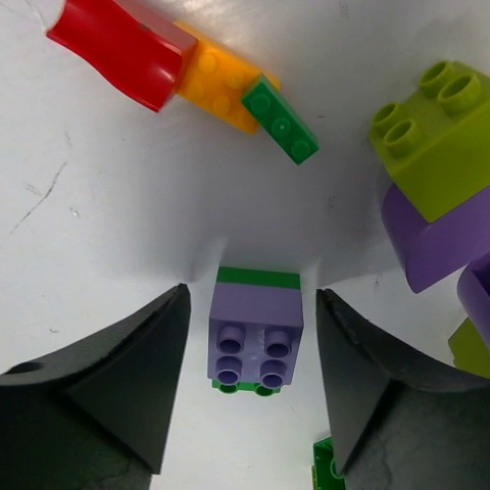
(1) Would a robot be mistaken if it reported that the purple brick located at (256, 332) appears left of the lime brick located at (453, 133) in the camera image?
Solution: No
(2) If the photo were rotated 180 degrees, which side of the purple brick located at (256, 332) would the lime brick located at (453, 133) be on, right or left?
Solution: Left
